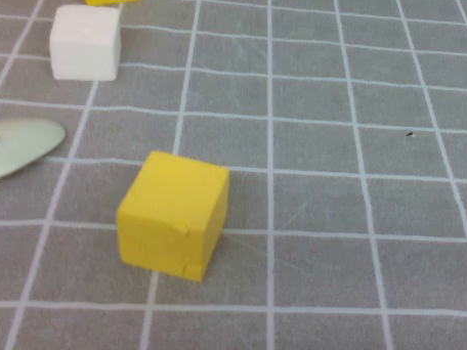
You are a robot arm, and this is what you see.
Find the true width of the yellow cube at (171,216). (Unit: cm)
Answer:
I'd say 4.5 cm.
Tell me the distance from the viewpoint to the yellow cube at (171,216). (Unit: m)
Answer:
Approximately 0.244 m.
